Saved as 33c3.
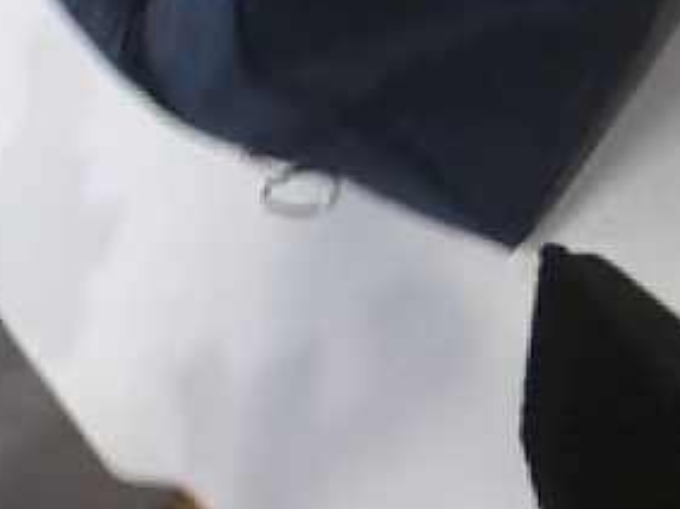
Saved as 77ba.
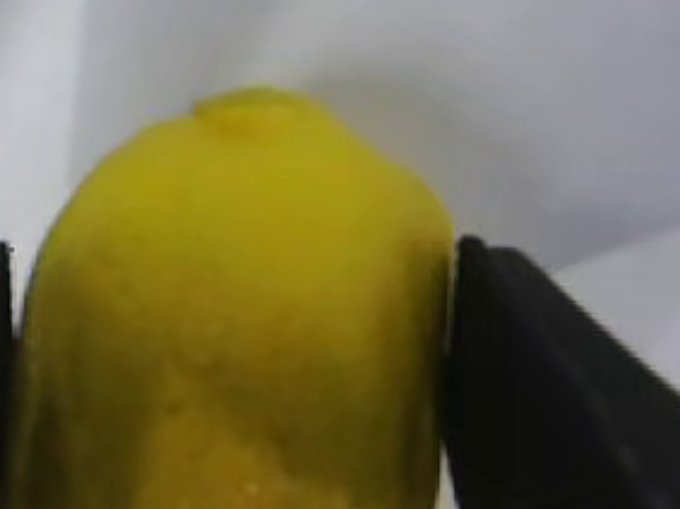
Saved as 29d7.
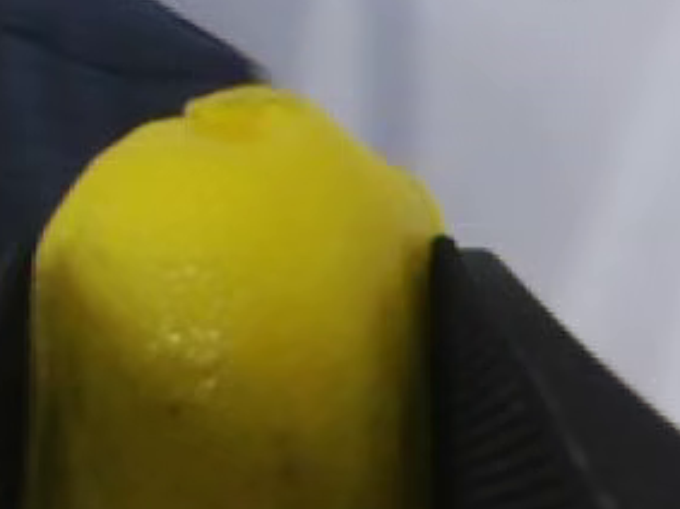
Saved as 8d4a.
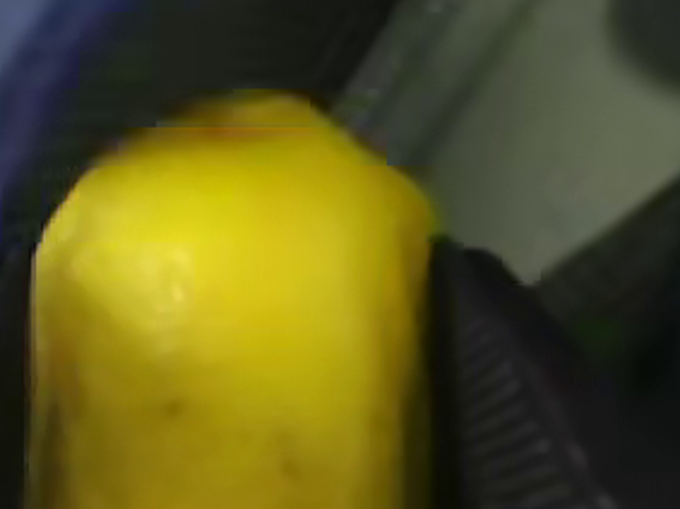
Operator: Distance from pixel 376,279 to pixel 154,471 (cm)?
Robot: 2.6 centimeters
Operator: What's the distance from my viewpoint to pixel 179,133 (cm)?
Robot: 11.3 centimeters
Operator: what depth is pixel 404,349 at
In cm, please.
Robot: 11.1 centimeters
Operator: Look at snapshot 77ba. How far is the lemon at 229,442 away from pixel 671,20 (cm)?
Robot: 7.0 centimeters
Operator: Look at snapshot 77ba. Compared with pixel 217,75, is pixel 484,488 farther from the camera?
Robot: nope
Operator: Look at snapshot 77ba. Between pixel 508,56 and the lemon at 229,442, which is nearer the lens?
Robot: the lemon at 229,442
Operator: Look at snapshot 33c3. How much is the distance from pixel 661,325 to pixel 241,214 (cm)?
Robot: 46.3 centimeters
